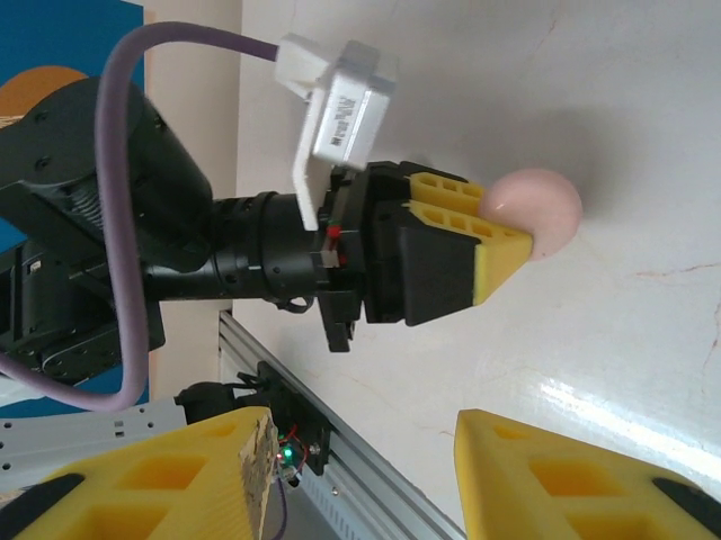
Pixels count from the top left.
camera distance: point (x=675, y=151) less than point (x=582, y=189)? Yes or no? Yes.
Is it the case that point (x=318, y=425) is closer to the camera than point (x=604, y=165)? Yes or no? No.
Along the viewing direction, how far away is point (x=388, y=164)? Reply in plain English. Maybe 9.4 inches.
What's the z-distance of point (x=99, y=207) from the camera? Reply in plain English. Roughly 6.4 inches from the viewpoint.
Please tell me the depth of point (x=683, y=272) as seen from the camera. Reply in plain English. Estimated at 8.0 inches.
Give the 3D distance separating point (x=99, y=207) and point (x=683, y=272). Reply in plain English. ~9.9 inches
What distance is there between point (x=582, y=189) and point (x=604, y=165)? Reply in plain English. Somewhere around 0.6 inches.
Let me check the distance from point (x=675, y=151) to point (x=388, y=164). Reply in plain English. 5.4 inches or so.
